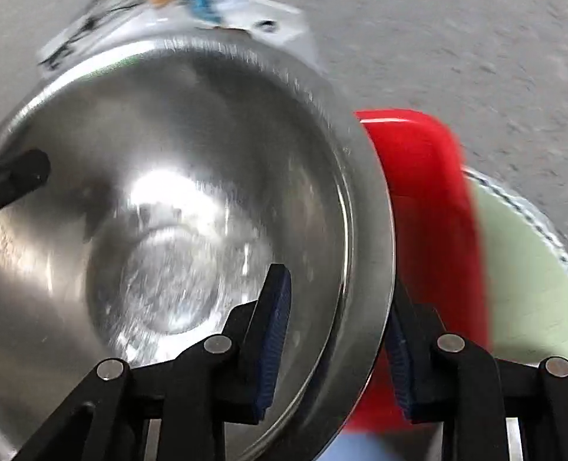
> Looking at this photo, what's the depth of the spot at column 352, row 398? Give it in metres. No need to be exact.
0.08 metres.
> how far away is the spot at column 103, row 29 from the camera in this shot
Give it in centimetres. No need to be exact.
105 centimetres.
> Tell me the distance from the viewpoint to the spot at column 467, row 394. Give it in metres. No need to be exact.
0.06 metres.
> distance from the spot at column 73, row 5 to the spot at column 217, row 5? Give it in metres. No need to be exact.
0.97 metres.
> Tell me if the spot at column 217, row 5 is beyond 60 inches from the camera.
No.
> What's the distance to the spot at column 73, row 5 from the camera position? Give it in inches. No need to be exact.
44 inches.
